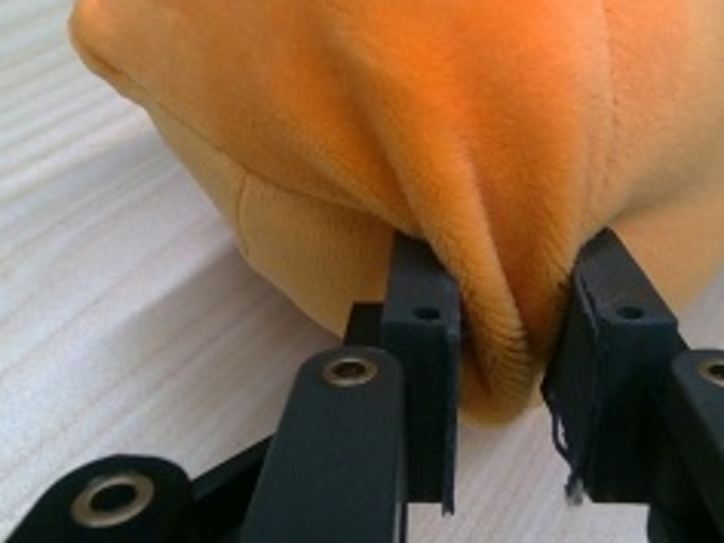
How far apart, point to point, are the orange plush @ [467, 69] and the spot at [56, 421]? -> 119 mm
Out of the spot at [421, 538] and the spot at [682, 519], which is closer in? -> the spot at [682, 519]
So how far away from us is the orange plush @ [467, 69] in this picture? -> 77 mm
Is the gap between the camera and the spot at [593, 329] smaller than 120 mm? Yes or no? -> yes
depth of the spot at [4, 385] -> 153 mm
